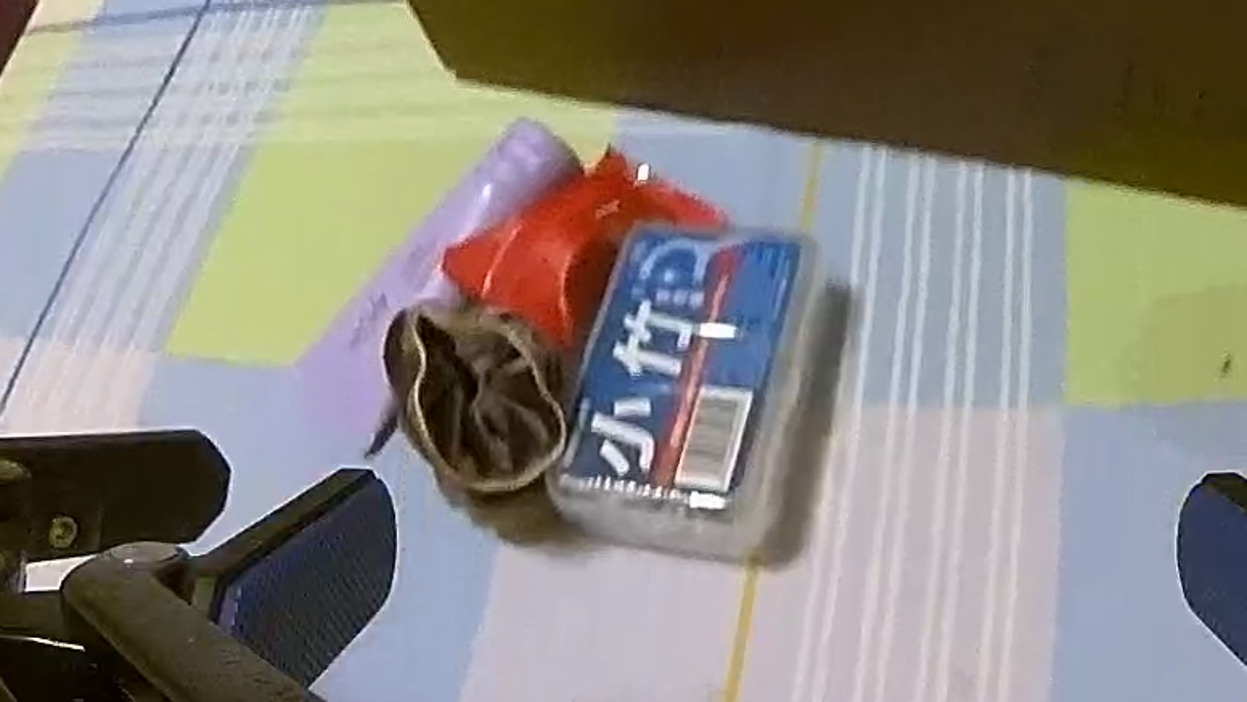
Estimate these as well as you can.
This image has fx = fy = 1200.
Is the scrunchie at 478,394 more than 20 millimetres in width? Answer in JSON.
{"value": true}
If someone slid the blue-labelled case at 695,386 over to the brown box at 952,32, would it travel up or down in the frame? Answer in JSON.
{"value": "up"}
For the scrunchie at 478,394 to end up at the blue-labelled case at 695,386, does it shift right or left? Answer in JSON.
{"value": "right"}
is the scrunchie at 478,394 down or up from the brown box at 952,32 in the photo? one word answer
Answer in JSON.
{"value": "down"}
